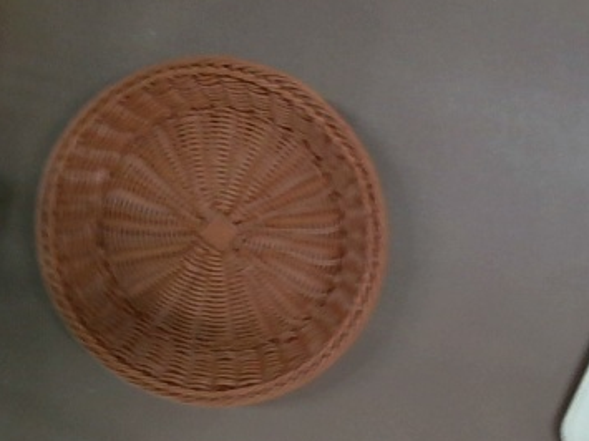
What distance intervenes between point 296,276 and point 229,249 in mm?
63

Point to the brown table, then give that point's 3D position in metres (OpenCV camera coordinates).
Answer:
(521,37), at (0.198, -0.159, 0.551)

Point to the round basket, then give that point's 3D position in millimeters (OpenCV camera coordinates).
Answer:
[214,231], at (-68, 10, 573)

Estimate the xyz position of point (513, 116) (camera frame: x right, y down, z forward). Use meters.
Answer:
(0.194, -0.092, 0.558)

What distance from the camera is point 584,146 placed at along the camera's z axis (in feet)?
1.816

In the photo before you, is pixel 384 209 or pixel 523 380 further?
pixel 523 380

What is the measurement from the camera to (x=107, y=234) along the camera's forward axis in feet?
1.920

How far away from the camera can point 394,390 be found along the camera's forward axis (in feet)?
1.938

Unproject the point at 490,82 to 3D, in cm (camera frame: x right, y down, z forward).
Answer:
(17.2, -12.1, 55.7)

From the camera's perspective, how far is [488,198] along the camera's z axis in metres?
0.566

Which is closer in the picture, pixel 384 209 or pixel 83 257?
pixel 384 209

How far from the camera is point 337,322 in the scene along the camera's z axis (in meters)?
0.546

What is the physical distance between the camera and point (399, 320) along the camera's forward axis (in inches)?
23.00

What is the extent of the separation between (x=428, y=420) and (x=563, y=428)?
12.8cm

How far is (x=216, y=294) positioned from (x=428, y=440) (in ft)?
0.797

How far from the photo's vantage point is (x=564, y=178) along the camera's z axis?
0.558 meters

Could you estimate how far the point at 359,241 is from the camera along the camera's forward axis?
542 millimetres

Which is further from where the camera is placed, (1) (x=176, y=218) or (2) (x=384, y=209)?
(1) (x=176, y=218)

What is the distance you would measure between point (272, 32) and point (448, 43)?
153mm
